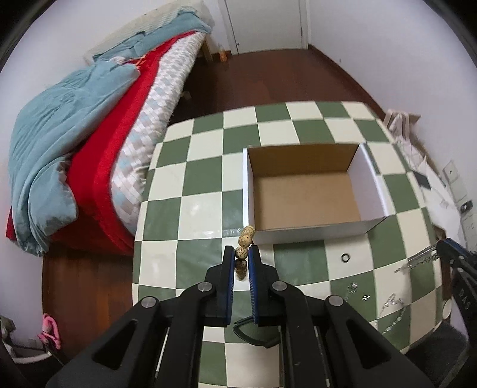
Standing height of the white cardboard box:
6.7cm
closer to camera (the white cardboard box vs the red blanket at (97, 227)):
the white cardboard box
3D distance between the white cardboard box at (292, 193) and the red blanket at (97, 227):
50.3cm
